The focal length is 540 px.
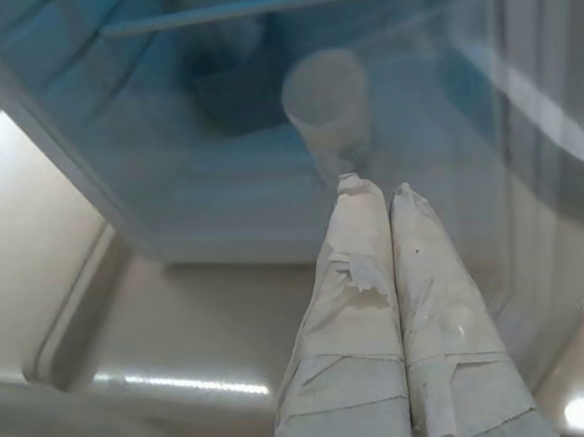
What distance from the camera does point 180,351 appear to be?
473mm

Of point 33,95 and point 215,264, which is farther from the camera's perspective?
point 215,264

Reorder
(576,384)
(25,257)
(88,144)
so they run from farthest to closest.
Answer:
1. (25,257)
2. (88,144)
3. (576,384)

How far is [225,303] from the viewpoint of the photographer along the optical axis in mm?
489

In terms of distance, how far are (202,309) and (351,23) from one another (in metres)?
0.29

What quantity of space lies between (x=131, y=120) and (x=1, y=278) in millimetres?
271

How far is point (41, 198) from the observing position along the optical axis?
2.261 feet

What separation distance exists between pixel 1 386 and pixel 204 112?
0.32 m

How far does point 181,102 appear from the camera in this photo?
0.53 meters

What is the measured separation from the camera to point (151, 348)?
48.6 cm

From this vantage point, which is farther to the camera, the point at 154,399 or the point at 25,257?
the point at 25,257

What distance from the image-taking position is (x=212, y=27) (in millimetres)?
495

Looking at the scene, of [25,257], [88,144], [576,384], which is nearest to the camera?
[576,384]

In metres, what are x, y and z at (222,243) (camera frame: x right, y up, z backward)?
(-0.058, -0.021, -0.473)

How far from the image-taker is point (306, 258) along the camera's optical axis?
17.74 inches

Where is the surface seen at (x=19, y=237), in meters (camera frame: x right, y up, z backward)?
(-0.309, -0.022, -0.651)

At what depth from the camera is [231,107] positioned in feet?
1.70

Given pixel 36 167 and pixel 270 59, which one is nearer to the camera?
pixel 270 59

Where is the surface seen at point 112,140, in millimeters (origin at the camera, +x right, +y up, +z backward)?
(-143, 63, -455)

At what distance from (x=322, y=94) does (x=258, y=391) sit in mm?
231

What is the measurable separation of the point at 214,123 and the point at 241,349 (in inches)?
9.33

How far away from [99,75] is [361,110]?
0.21m

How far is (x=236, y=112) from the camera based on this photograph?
523 mm
